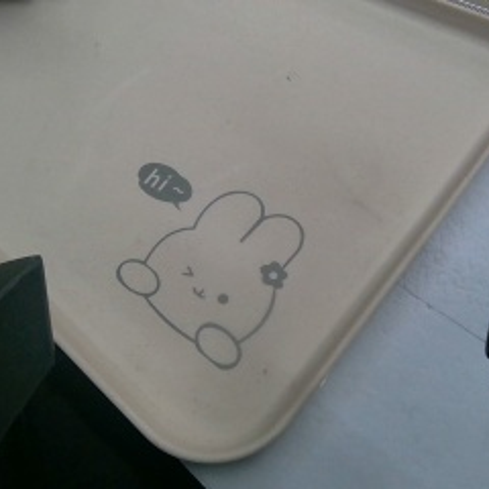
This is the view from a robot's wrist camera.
Guess how far the rabbit drawing at (208, 276) is from the lens. Give it in meters.
Answer:
I'd estimate 0.192 meters.
I'm curious how wide the rabbit drawing at (208, 276) is. Give it in meters.
Answer:
About 0.066 meters, judging by the image.
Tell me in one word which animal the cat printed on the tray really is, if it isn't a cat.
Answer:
Rabbit
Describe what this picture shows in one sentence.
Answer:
A cream tray with rounded corners, printed with a grey winking bunny and a small speech bubble, rests on a pale surface with dark objects at the lower left.
